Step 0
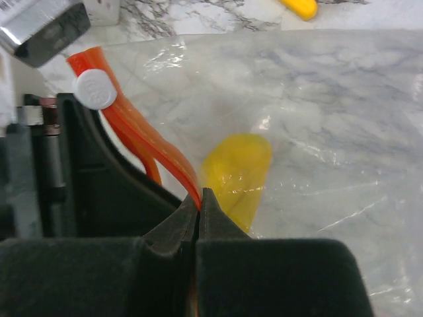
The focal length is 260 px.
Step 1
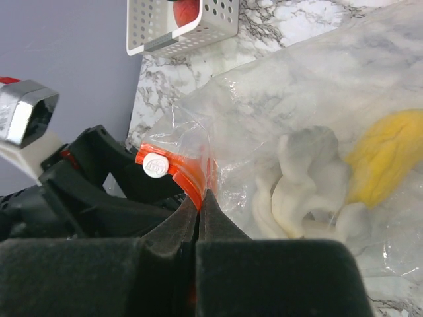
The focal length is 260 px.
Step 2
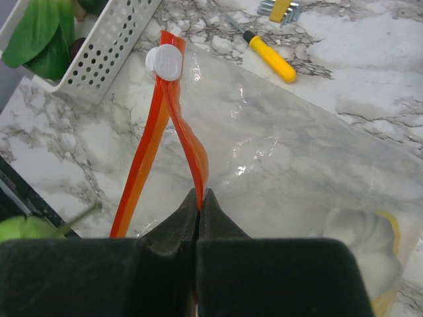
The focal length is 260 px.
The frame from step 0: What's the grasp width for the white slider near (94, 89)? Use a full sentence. The white slider near (94, 89) has a width of 0.6 inches.
